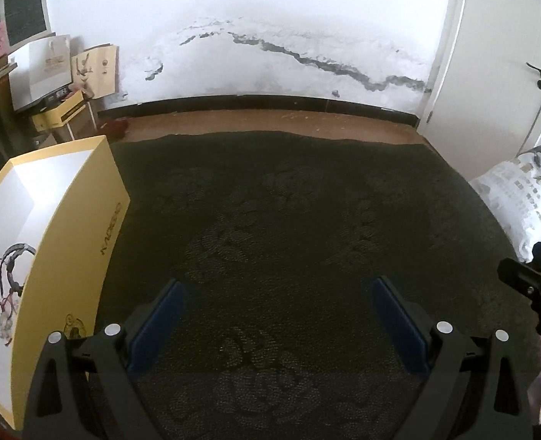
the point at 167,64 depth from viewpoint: 1146mm
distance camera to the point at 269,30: 1069mm
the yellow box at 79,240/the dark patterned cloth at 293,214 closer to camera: The yellow box
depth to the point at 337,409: 154mm
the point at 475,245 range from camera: 284mm
